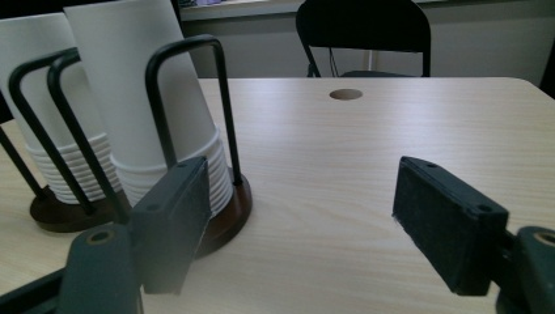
Q1. Given the point at 123,17 and the point at 26,76, return the one farther from the camera.
(1) the point at 26,76
(2) the point at 123,17
A1. (1)

Q2. Given the point at 338,15 and the point at 532,29, return the one farther from the camera.
(1) the point at 338,15
(2) the point at 532,29
A2. (2)

Q3. Given the point at 554,114 and the point at 282,300, return the one farther from the camera.
(1) the point at 282,300
(2) the point at 554,114
A3. (2)

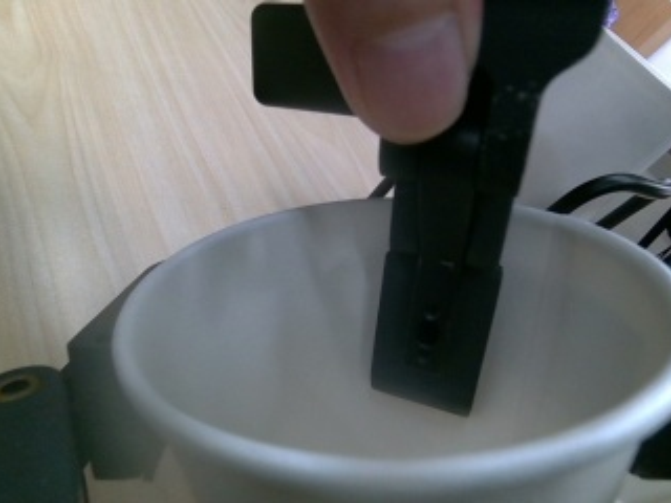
Q4. Given the point at 292,151 and the point at 542,399, return the one farther from the camera.
(1) the point at 542,399
(2) the point at 292,151
A4. (2)

Q5. Given the point at 412,300 and the point at 110,55, return the one farther from the camera.
(1) the point at 412,300
(2) the point at 110,55
A5. (2)

Q6. Given the point at 537,235 and the point at 611,137, return the one farther from the camera.
(1) the point at 537,235
(2) the point at 611,137
A6. (2)

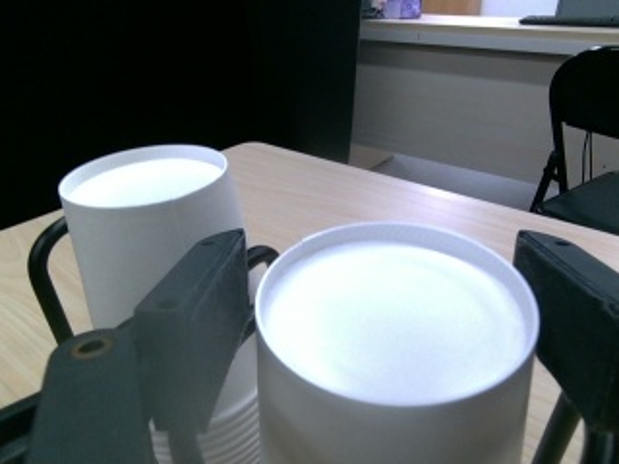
Q7. Given the point at 527,169 and the point at 391,285, return the one farther from the camera.
(1) the point at 527,169
(2) the point at 391,285
A7. (1)

Q8. Given the point at 600,26 and the point at 325,314, return the one farther from the camera.
(1) the point at 325,314
(2) the point at 600,26
A8. (2)

Q9. Given the point at 314,47 and the point at 151,182, return the one farther from the camera.
(1) the point at 314,47
(2) the point at 151,182
A9. (1)

